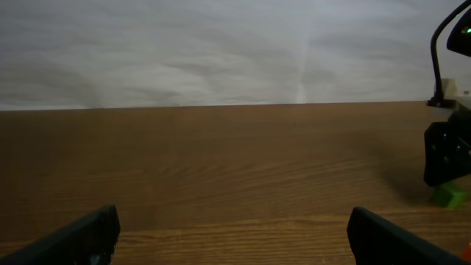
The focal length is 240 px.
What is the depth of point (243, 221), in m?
0.315
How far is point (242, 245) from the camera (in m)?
0.283
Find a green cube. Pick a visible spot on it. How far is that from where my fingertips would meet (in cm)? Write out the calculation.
Where the fingertips would meet: pixel (230, 221), depth: about 9.6 cm
Green cube: pixel (450, 194), depth: about 33.4 cm
Ahead = object depth - fingertip depth = 33.4 - 9.6 = 23.8 cm
Right of the fingertips: about 31.0 cm
Down from the fingertips: about 5.1 cm
Distance = sqrt(ahead^2 + right^2 + down^2) = sqrt(23.8^2 + 31.0^2 + 5.1^2) = 39.4 cm
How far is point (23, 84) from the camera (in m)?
0.585
